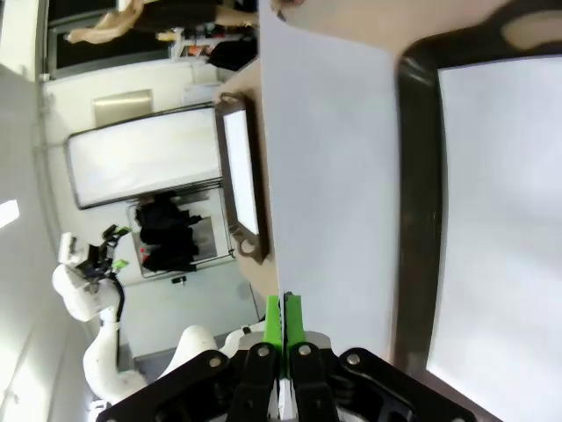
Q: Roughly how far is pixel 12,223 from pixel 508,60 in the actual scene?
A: approximately 370.9 centimeters
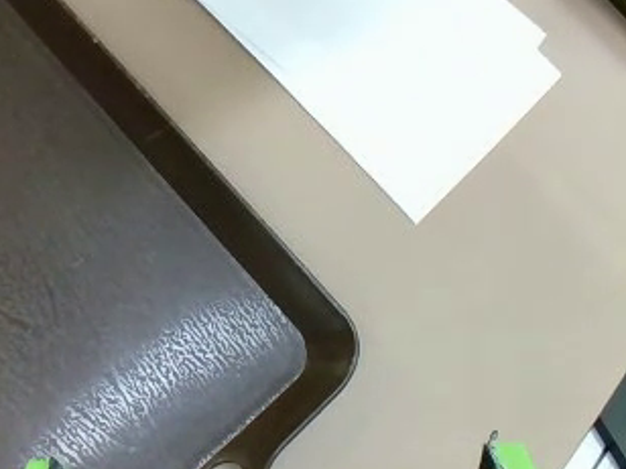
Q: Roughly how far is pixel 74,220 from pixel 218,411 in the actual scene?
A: approximately 13.7 centimeters
